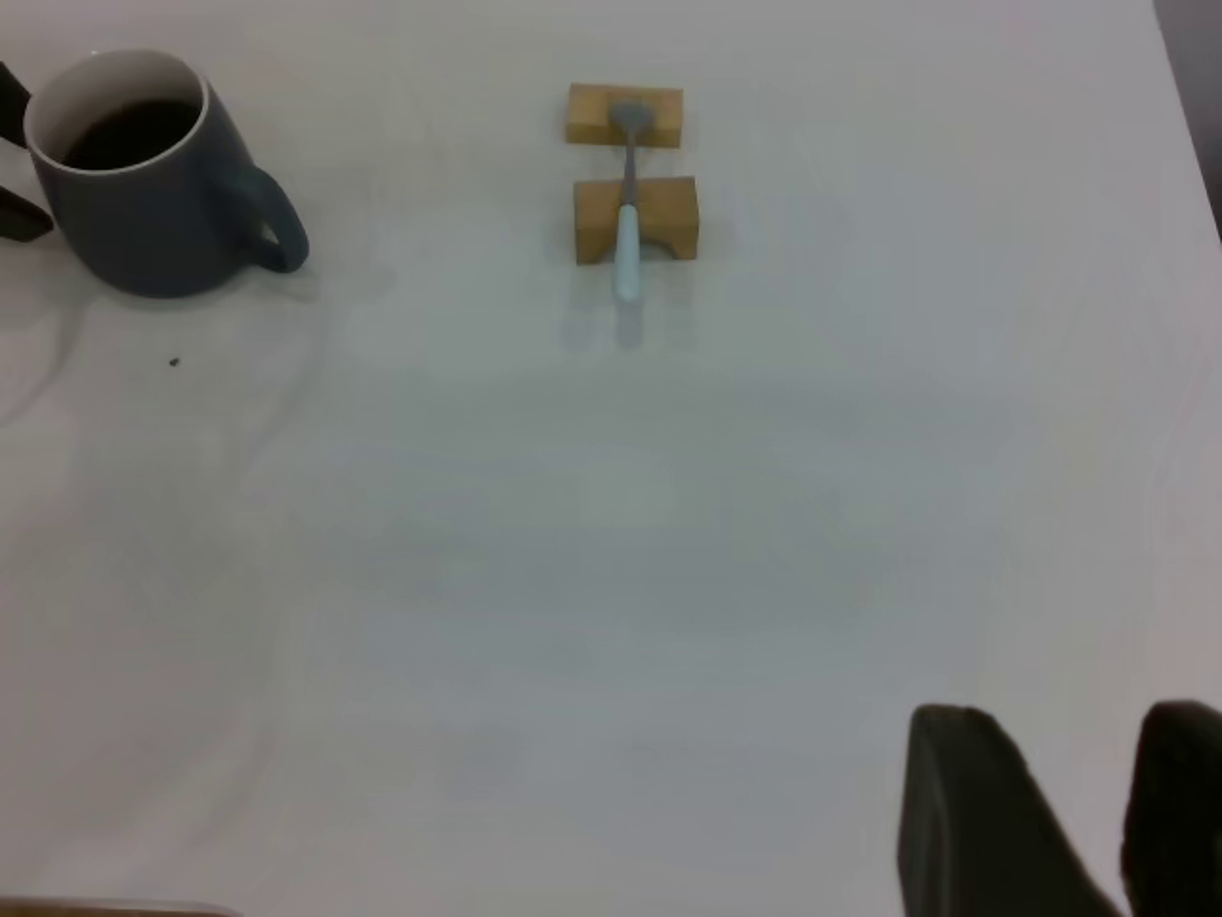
Q1. After a horizontal mirror of the image, is the wooden block near (x=587, y=125) found to the left or right of the coffee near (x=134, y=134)?
A1. left

Q2. Going by the picture, should the cup be shifted left or right to make it more off-centre?
A2. left

Q3. Would the claim 'the wooden block near (x=587, y=125) sits to the left of the coffee from the camera's view' be a mistake?
A3. yes

